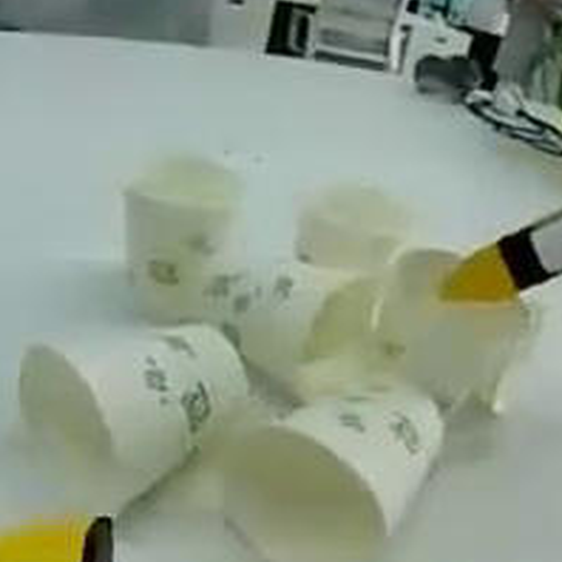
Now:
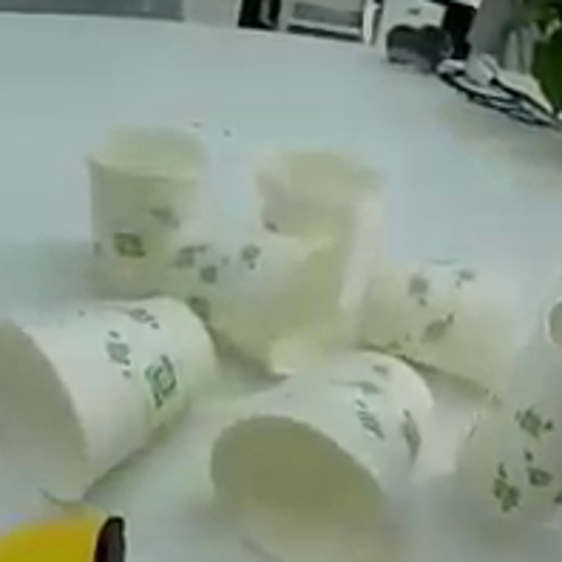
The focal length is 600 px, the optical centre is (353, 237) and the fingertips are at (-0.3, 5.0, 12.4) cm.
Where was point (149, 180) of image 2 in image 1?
[184, 209]
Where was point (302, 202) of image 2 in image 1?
[335, 235]
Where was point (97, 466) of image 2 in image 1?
[131, 489]
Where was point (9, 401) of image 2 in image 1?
[44, 424]
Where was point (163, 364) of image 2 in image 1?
[198, 391]
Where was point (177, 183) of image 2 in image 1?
[211, 212]
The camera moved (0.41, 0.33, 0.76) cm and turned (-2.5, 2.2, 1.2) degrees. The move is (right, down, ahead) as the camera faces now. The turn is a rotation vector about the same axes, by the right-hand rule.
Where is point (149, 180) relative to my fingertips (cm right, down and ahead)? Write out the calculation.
In image 1: (184, 209)
Lens distortion: small
With the camera's turn undone = (184, 209) rotated by (2.5, -2.2, -1.2) degrees = (157, 186)
Parallax in x = 157 - 149 = 8 px, too small to triangulate
Estimated depth: about 29.4 cm
Right of the camera: about -10.5 cm
Down from the camera: about -2.9 cm
From the fingertips = (right, down, depth) - fingertips = (-10.5, -2.9, 29.4) - (-0.3, 5.0, 12.4) = (-10.2, -7.9, 17.0) cm
Would closing now pinch that exact spot? no
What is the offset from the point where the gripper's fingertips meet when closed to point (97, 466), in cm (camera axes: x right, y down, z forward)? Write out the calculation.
In image 1: (131, 489)
Lens distortion: too large to triangulate
Estimated depth: about 19.1 cm
Right of the camera: about -9.2 cm
Down from the camera: about 8.3 cm
From the fingertips = (right, down, depth) - fingertips = (-9.2, 8.3, 19.1) - (-0.3, 5.0, 12.4) = (-8.9, 3.3, 6.7) cm
Would closing now pinch that exact spot? no
